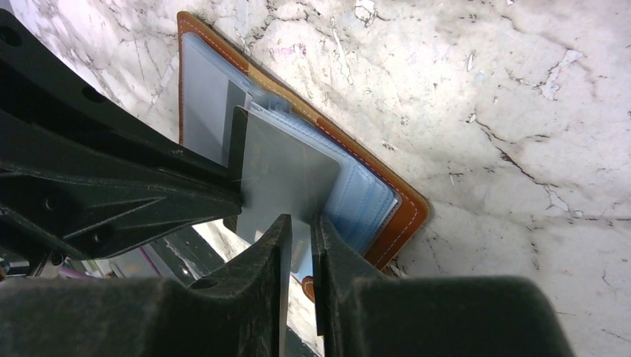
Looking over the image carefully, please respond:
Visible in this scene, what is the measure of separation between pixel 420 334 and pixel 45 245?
18.4 cm

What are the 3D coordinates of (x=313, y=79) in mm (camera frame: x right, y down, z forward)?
(-2, -41, 130)

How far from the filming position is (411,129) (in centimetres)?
11.0

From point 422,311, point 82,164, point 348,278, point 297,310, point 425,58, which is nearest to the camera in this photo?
point 422,311

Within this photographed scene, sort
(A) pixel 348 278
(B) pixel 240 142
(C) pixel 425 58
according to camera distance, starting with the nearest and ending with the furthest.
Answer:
(A) pixel 348 278 → (C) pixel 425 58 → (B) pixel 240 142

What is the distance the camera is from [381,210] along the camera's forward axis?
0.407 ft

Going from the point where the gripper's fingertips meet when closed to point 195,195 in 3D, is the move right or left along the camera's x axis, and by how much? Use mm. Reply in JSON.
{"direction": "left", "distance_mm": 52}

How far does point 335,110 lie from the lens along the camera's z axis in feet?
0.424

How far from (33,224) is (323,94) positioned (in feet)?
0.434

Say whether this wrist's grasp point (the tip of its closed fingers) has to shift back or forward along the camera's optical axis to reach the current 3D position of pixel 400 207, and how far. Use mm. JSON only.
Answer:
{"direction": "back", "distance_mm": 29}

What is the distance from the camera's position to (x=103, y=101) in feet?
0.480

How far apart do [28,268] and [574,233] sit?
0.700 feet

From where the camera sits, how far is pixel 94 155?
131 millimetres

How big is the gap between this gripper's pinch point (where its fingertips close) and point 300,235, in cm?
1.4

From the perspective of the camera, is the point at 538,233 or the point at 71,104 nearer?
the point at 538,233

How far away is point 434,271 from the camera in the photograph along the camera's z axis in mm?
126

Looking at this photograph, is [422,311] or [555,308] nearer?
[422,311]

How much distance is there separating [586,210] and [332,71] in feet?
0.296

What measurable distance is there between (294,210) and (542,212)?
0.321ft

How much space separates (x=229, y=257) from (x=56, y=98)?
0.169 m

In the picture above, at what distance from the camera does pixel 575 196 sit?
0.085 metres

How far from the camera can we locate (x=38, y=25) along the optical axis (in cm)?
39.2

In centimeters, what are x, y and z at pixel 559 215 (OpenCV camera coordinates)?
(6.8, 1.0, 8.9)

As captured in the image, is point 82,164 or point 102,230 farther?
point 102,230

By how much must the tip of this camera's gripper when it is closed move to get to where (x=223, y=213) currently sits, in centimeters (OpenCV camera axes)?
(-4.3, -0.1, 2.0)

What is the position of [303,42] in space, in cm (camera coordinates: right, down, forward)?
(-0.6, -5.4, 12.6)

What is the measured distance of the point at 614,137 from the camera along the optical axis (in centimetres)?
7.5
